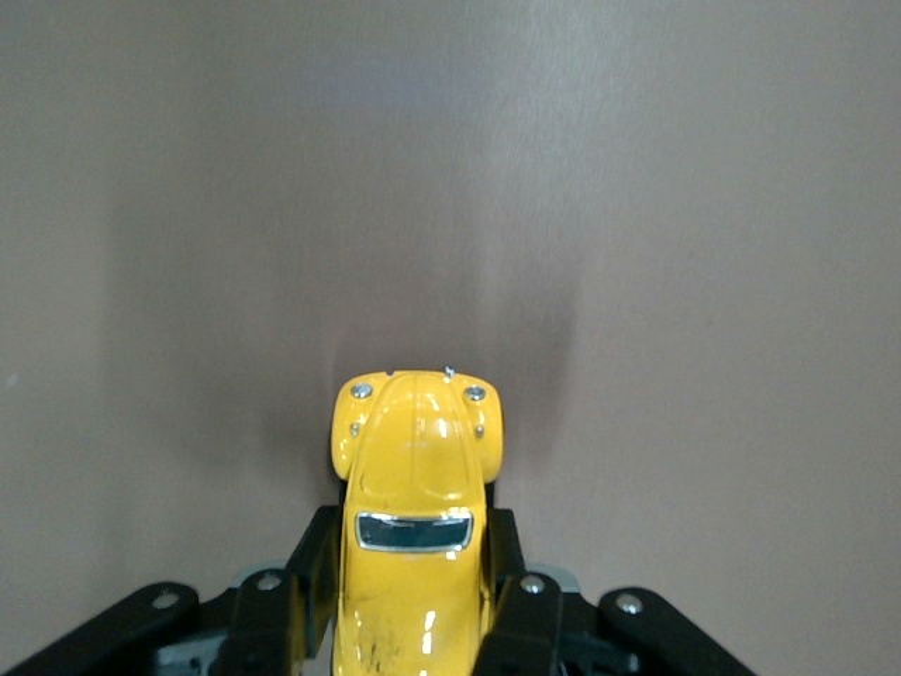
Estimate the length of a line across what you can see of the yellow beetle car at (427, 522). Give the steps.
Actual size ~ 3.4 cm
Edge pixels: (342, 522), (484, 522)
Size in the image = 484 - 342 = 142 px
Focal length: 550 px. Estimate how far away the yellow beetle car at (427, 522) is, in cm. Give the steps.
Distance = focal length * actual size / size in the image = 550 * 3.4 / 142 = 13.2 cm
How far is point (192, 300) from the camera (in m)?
0.162
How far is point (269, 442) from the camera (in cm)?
16.7
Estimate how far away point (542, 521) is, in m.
0.173
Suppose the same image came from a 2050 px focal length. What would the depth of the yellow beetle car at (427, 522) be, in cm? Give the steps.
Distance = focal length * actual size / size in the image = 2050 * 3.4 / 142 = 49.1 cm
